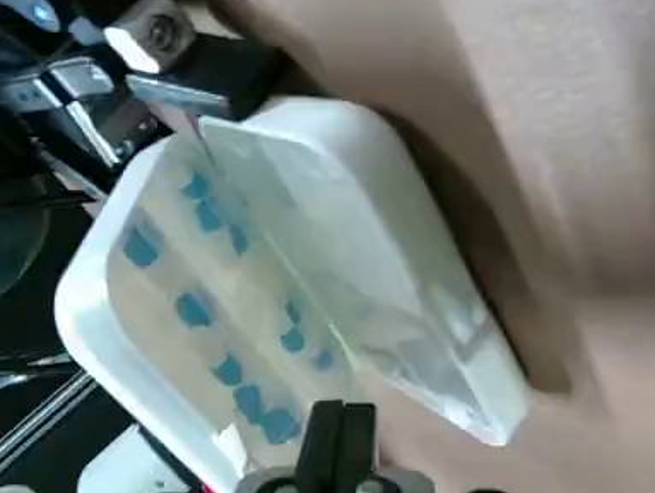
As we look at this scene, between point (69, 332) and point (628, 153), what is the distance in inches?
4.87

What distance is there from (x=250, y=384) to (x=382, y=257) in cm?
5.8

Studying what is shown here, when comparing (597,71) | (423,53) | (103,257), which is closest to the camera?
(597,71)

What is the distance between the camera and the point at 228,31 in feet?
0.574

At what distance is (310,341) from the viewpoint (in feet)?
0.686

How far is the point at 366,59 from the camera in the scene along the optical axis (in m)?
0.131

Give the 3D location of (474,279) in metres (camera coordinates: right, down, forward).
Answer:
(0.037, 0.008, 0.165)

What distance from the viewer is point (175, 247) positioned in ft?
0.575

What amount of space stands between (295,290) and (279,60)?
0.078 metres

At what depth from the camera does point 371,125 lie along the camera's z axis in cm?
13.5

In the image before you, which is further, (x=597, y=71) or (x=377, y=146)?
(x=377, y=146)

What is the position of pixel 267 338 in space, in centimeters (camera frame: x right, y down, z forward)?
(-1.7, 2.6, 19.4)

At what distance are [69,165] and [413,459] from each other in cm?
28.0

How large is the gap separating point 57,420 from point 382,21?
4.828ft

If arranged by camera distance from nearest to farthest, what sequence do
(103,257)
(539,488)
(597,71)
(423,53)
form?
(597,71)
(423,53)
(103,257)
(539,488)

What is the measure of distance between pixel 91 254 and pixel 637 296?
119 mm

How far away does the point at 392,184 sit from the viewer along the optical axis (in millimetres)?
136

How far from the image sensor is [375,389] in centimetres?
36.1

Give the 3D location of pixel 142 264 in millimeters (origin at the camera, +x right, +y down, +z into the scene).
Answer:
(-44, 4, 165)

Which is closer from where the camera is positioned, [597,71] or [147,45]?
[597,71]

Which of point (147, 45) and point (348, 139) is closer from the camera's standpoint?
point (348, 139)

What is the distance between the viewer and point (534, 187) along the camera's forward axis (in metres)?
0.117

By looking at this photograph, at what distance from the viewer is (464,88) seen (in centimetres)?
11.3
